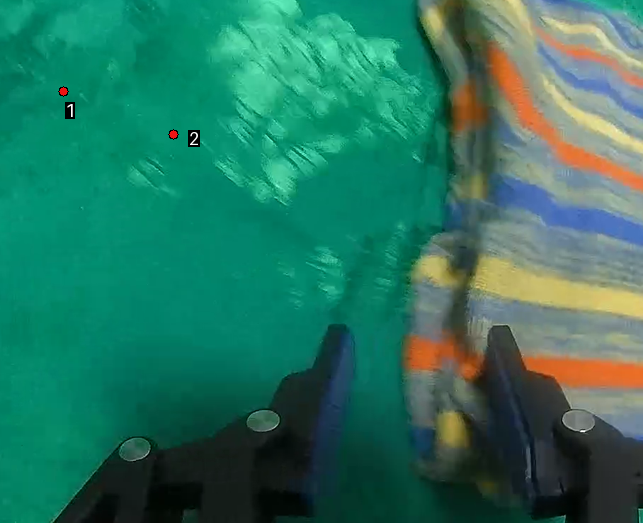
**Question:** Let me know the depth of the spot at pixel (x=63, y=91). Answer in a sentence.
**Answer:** The spot at pixel (x=63, y=91) sits 14.9cm from the camera.

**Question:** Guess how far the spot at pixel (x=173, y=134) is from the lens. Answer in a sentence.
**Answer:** The spot at pixel (x=173, y=134) appears at a camera distance of 14.6cm.

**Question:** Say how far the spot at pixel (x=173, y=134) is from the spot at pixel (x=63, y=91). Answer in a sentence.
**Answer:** The straight-line distance between the spot at pixel (x=173, y=134) and the spot at pixel (x=63, y=91) is 6.1cm.

